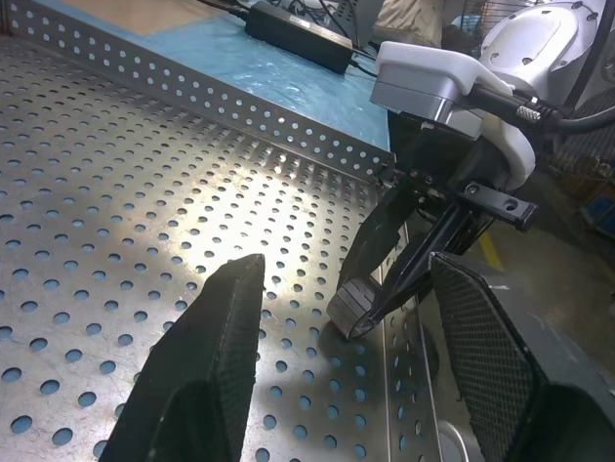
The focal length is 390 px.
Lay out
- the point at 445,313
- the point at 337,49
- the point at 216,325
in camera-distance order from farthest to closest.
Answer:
the point at 337,49, the point at 445,313, the point at 216,325

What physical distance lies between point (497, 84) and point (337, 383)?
0.158 metres

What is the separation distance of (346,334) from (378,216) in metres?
0.072

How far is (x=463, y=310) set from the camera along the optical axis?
86 millimetres

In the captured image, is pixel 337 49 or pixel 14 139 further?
pixel 337 49

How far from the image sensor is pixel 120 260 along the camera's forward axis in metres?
0.204

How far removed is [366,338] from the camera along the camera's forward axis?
22.9 cm

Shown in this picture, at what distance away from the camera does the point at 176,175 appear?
283mm

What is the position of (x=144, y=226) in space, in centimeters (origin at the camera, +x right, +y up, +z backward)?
(-9.8, 0.3, -23.1)

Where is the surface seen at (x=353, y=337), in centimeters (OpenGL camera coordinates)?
(2.7, -6.2, -22.3)

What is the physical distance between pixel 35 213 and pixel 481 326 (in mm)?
226

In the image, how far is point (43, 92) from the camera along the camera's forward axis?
0.299 meters

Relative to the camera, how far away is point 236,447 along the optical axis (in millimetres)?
74

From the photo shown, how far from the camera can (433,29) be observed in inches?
42.97

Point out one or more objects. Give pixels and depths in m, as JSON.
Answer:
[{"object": "held roller", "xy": [349, 312], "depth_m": 0.216}]

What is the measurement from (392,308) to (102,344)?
0.471 ft

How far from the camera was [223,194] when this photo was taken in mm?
286
